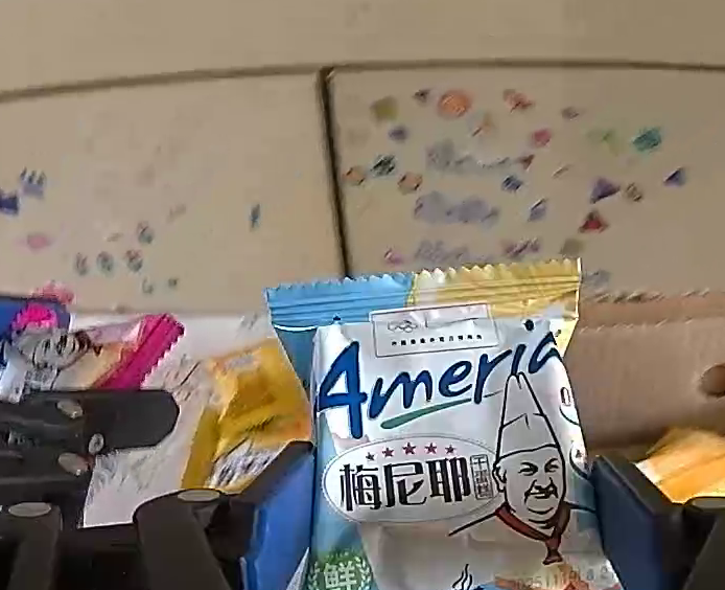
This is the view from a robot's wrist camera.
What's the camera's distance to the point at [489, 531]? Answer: about 12.8 cm
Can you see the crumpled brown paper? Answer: no
